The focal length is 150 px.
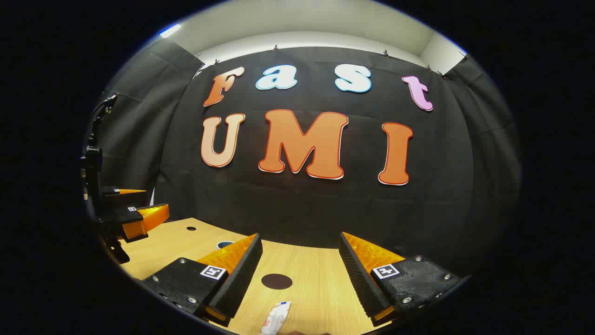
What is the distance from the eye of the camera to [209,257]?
0.268 ft

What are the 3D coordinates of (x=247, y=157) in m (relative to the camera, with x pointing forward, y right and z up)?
(0.622, -0.226, 0.073)

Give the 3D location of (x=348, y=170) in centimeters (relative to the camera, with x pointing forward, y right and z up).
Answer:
(53.8, 18.6, 0.7)

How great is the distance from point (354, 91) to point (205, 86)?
93.1 centimetres

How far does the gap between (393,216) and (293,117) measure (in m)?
0.632

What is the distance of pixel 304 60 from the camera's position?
585 millimetres

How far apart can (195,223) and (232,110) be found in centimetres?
72.3

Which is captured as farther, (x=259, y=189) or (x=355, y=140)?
(x=259, y=189)

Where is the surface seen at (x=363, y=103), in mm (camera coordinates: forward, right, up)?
(523, 270, 326)

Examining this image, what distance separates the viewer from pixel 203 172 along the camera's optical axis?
2.224 feet

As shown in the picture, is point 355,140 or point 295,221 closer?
point 355,140

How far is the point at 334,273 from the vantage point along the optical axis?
0.360 meters

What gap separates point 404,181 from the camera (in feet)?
1.608

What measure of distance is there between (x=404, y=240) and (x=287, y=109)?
86.1 cm

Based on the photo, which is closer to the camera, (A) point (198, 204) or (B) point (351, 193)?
(B) point (351, 193)

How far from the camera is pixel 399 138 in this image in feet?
1.613

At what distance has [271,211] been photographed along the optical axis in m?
0.606

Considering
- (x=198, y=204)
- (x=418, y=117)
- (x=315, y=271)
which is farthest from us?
(x=198, y=204)

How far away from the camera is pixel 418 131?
0.471 metres

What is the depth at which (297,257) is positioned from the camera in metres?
0.473

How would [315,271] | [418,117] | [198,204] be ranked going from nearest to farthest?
1. [315,271]
2. [418,117]
3. [198,204]

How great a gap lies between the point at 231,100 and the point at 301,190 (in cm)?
64.0

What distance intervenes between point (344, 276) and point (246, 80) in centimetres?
108.5
